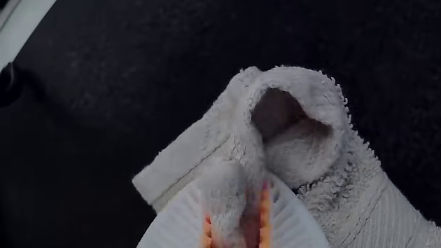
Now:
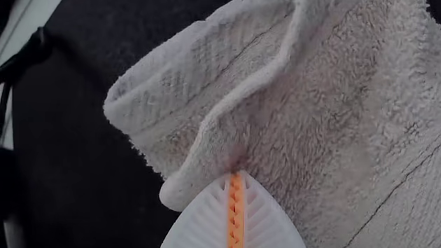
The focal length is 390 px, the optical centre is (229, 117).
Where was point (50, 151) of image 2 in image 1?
[20, 190]
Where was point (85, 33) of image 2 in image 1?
[52, 77]
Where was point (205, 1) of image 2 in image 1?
[163, 63]
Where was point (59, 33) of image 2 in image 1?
[27, 72]
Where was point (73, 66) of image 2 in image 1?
[40, 110]
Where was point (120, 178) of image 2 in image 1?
[85, 228]
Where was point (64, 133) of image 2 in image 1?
[33, 175]
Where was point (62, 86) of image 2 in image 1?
[31, 128]
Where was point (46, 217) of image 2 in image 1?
out of view
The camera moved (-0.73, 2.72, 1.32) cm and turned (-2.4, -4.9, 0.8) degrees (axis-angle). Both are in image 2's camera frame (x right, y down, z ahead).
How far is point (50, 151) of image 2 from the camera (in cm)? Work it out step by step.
Same point in image 1: (20, 190)
Lens distortion: too large to triangulate
Depth ≈ 31.1 cm
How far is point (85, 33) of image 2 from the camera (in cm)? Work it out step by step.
Same point in image 1: (52, 77)
Lens distortion: too large to triangulate
Depth ≈ 32.5 cm
